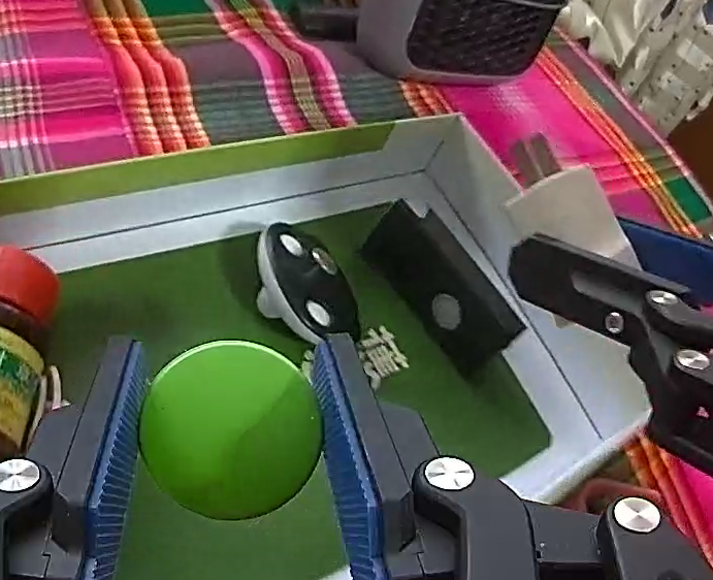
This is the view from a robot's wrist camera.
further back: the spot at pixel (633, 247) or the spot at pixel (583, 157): The spot at pixel (583, 157).
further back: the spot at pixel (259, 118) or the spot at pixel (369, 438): The spot at pixel (259, 118).
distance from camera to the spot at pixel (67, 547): 6.9 cm.
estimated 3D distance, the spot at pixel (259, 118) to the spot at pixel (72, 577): 22.8 cm.
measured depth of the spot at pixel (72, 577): 6.4 cm.
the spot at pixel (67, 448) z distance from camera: 8.2 cm.
